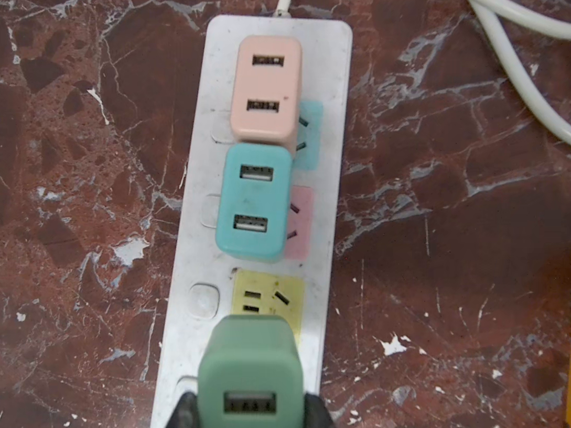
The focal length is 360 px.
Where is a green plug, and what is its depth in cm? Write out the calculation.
Pixel: (250, 365)
Opposite edges: (199, 417), (303, 417)
Size in pixels = 303 − 199 = 104 px
Real size ≈ 2.5 cm
Distance = focal length × real size / size in pixels = 360 × 2.5 / 104 = 8.7 cm
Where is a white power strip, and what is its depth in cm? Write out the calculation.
Pixel: (204, 269)
Opposite edges: (178, 227), (332, 249)
Size in pixels = √((332 − 178)² + (249 − 227)²) = 156 px
Real size ≈ 7.8 cm
Distance = focal length × real size / size in pixels = 360 × 7.8 / 156 = 18.0 cm
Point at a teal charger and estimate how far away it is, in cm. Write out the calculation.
Pixel: (257, 164)
Opposite edges: (248, 259), (262, 144)
Size in pixels = √((262 − 248)² + (259 − 144)²) = 116 px
Real size ≈ 4.1 cm
Distance = focal length × real size / size in pixels = 360 × 4.1 / 116 = 12.7 cm
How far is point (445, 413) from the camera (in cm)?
18.4
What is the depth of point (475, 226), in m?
0.194
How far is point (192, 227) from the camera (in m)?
0.182
